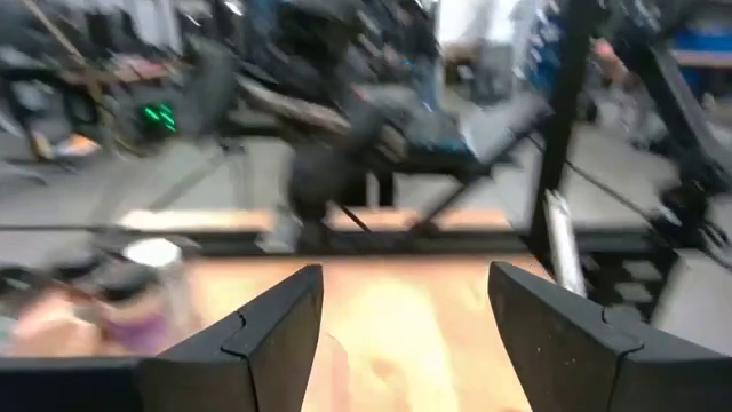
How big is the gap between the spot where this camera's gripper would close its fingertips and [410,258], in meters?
0.481

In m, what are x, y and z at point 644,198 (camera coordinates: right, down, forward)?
(2.053, -0.085, 2.734)

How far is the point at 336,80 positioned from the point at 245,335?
10.16 inches

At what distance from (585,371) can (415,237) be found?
537 millimetres

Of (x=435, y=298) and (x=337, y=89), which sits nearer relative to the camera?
(x=337, y=89)

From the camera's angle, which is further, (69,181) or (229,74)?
(69,181)

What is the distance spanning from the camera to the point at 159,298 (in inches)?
14.79

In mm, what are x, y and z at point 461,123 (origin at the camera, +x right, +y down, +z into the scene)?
(240, -226, 961)

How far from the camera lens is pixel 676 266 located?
1.897ft

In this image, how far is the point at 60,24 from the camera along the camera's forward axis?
130.51 inches

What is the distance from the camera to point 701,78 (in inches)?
126.61

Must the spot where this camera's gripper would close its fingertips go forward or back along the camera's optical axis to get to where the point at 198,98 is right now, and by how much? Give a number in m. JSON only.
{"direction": "forward", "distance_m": 0.146}

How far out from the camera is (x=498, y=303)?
100 millimetres

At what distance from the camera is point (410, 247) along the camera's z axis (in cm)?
59.0

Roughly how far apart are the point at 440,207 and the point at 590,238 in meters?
0.257

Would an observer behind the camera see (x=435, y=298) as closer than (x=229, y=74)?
No

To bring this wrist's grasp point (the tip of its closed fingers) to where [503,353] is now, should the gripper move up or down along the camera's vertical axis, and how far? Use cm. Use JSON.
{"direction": "down", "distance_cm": 13.8}

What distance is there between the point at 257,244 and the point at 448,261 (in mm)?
310

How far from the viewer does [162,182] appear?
3.128 m

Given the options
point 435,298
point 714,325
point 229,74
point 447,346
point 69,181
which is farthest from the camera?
point 69,181

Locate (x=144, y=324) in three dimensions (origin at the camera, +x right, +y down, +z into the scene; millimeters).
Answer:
(-218, 111, 357)

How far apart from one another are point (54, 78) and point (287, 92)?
13.916ft

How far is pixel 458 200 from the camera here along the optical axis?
0.565 meters

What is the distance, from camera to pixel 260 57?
28.1 centimetres

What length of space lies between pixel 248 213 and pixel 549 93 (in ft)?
1.798

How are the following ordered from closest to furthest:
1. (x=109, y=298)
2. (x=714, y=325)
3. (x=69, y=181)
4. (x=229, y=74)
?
(x=229, y=74) < (x=109, y=298) < (x=714, y=325) < (x=69, y=181)

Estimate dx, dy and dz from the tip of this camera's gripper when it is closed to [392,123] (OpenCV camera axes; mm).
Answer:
(8, -87, 179)
